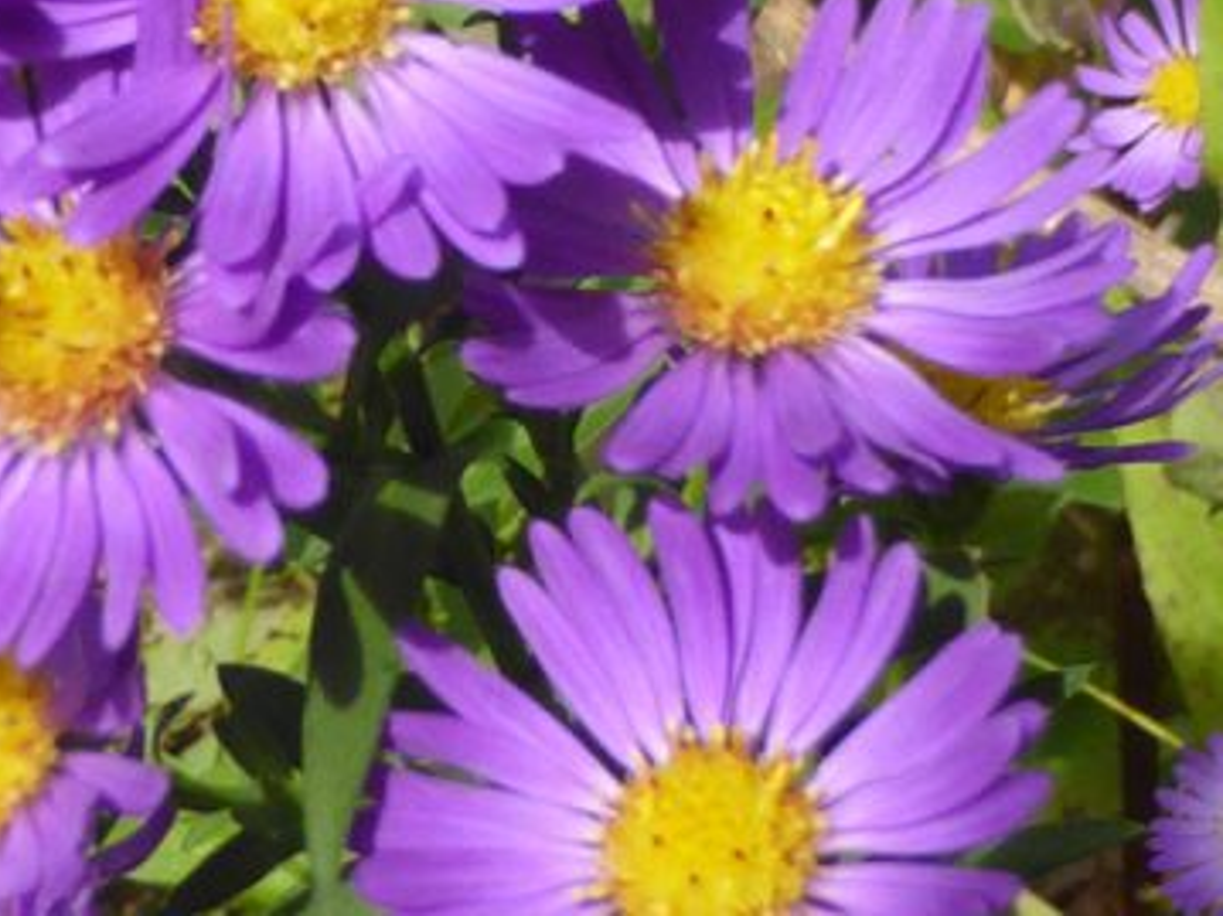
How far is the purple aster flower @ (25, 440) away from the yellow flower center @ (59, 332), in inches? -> 0.2 inches
